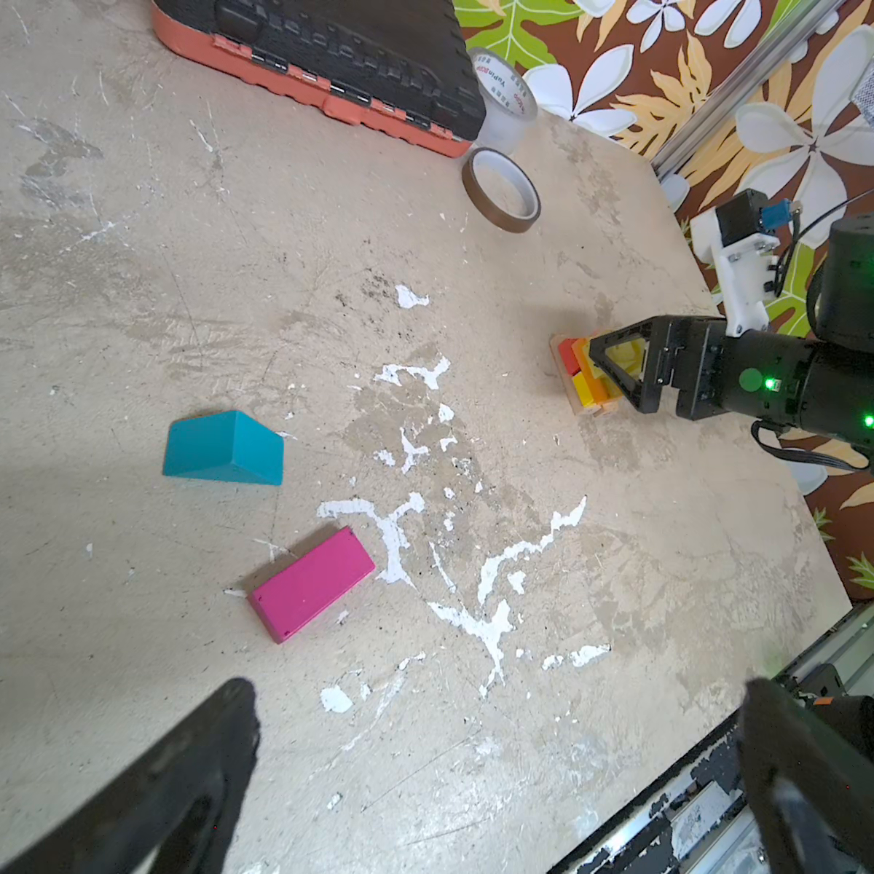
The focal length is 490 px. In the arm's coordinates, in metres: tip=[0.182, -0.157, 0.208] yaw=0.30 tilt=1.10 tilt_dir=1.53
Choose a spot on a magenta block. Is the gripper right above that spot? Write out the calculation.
Magenta block: pixel (304, 590)
Going straight down, the gripper lands at: (263, 730)
Offset right in the image ≈ 0.004 m
Offset up in the image ≈ 0.060 m
Image right, in the arm's axes = (cos(yaw), sin(yaw)) = (cos(0.30), sin(0.30)) = (0.955, 0.296)
Image up, in the arm's axes = (-sin(yaw), cos(yaw)) = (-0.296, 0.955)
Move = offset right × image right + offset up × image up = 0.004 × (0.955, 0.296) + 0.060 × (-0.296, 0.955) = (-0.014, 0.058) m
Target = tip + move = (0.182, -0.157) + (-0.014, 0.058) = (0.168, -0.099) m
Length of the move = √((-0.014)² + 0.058²) = 0.060 m
Lined up (within 0.02 m)? 0.060 ≥ 0.02, so no
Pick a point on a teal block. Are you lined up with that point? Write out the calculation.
Teal block: pixel (221, 447)
Going straight down, the gripper lands at: (263, 730)
Offset right in the image ≈ -0.052 m
Offset up in the image ≈ 0.119 m
Image right, in the arm's axes = (cos(yaw), sin(yaw)) = (cos(0.30), sin(0.30)) = (0.955, 0.296)
Image up, in the arm's axes = (-sin(yaw), cos(yaw)) = (-0.296, 0.955)
Move = offset right × image right + offset up × image up = -0.052 × (0.955, 0.296) + 0.119 × (-0.296, 0.955) = (-0.085, 0.098) m
Target = tip + move = (0.182, -0.157) + (-0.085, 0.098) = (0.097, -0.059) m
Length of the move = √((-0.085)² + 0.098²) = 0.130 m
Lined up (within 0.02 m)? 0.130 ≥ 0.02, so no
